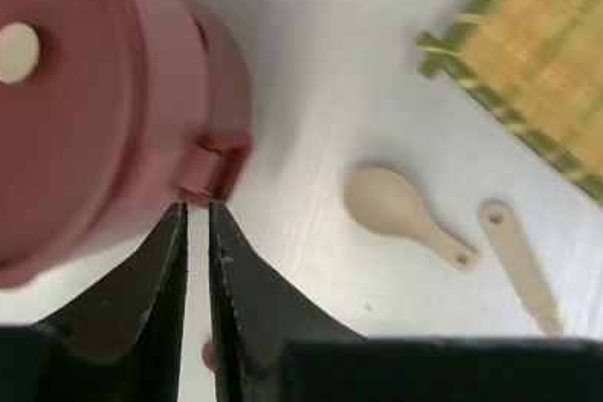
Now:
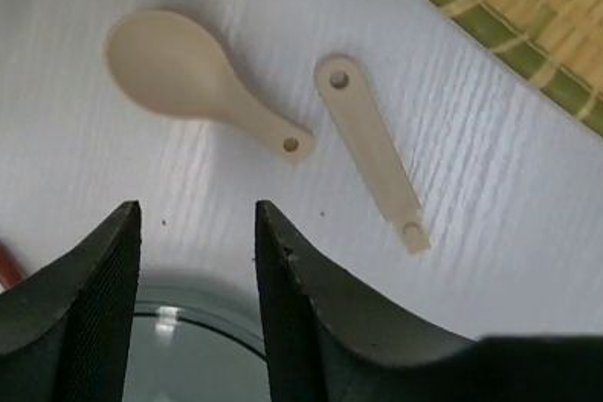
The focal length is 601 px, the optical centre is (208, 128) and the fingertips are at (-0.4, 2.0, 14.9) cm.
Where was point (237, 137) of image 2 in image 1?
[425, 251]
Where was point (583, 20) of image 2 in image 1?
out of view
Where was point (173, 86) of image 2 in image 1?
[385, 216]
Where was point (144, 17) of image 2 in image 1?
[370, 172]
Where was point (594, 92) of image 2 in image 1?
out of view
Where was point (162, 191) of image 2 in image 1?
[371, 285]
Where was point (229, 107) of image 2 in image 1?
[421, 231]
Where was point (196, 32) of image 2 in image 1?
[402, 183]
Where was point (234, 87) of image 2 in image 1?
[425, 219]
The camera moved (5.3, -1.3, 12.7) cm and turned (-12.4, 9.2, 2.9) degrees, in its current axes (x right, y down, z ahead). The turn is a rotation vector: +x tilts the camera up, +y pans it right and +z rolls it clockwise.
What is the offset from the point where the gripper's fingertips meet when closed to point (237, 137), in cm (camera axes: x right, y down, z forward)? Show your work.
Same point in image 1: (425, 251)
Lens distortion: small
With the camera's turn undone = (425, 251) rotated by (12.4, -9.2, -2.9) degrees = (320, 109)
Shift in x = 320 - 237 = 83 px
Pixels from centre = 320 - 208 = 112 px
Depth = (focal length * move right - pixels from centre * move ahead) / shift = (601 * 5.3 - 112 * 12.7) / 83 = (3185.3 - 1422.4) / 83 = 1762.9 / 83 = 21.2 cm
Right of the camera = (x - centre x) * depth / focal length = (237 - 208) * 21.2 / 601 = 1.0 cm
Down from the camera = (y - centre y) * depth / focal length = (137 - 128) * 21.2 / 601 = 0.3 cm
From the fingertips = (right, down, depth) - fingertips = (1.0, 0.3, 21.2) - (-0.4, 2.0, 14.9) = (1.4, -1.7, 6.3) cm
Between the fingers? no
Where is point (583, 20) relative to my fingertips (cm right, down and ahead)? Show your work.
Same point in image 1: out of view, so can't triangulate
Estimated depth: about 17.6 cm
Right of the camera = (x - centre x) * depth / focal length = (583 - 208) * 17.6 / 601 = 11.0 cm
Down from the camera = (y - centre y) * depth / focal length = (20 - 128) * 17.6 / 601 = -3.2 cm
From the fingertips = (right, down, depth) - fingertips = (11.0, -3.2, 17.6) - (-0.4, 2.0, 14.9) = (11.4, -5.2, 2.7) cm
Between the fingers? no
